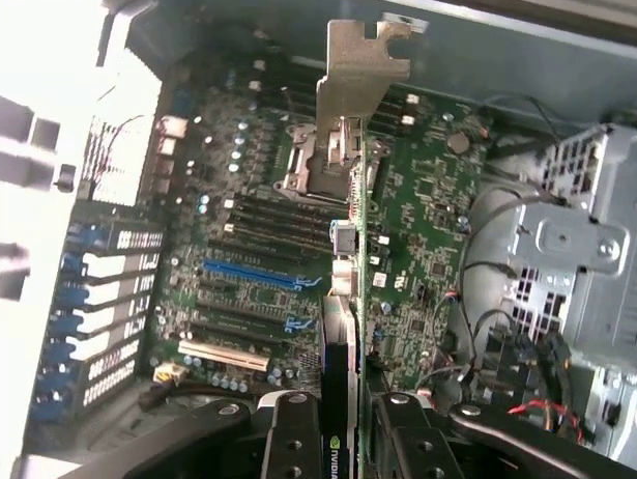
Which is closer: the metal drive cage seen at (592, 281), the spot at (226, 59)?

Comparing the metal drive cage seen at (592, 281) and the spot at (226, 59), the smaller distance from the camera belongs to the metal drive cage seen at (592, 281).

